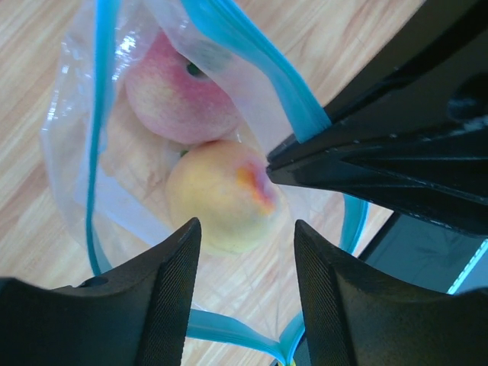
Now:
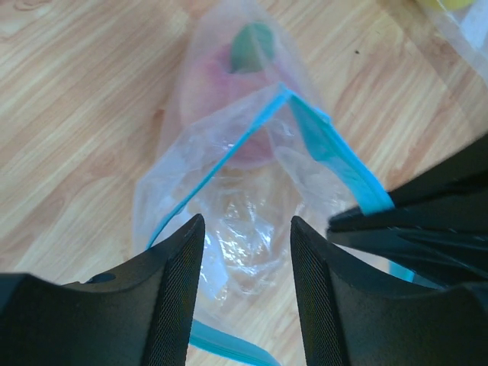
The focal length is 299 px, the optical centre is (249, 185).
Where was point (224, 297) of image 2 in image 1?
hidden
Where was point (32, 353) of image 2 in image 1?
on the gripper
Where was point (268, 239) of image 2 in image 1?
hidden
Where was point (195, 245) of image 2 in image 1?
on the gripper
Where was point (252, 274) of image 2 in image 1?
hidden
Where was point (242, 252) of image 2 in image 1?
hidden
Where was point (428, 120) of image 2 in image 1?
hidden
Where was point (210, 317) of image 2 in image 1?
hidden
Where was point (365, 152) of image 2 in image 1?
hidden
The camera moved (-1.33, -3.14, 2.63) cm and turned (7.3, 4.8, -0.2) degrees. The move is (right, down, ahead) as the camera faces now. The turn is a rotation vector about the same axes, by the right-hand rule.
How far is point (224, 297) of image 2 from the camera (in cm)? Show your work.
Match in image 1: hidden, so can't triangulate
Depth by eye ≈ 22.7 cm
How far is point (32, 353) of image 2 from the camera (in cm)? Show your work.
Match in image 1: it moves with the camera, so can't triangulate
Depth by eye ≈ 3.7 cm
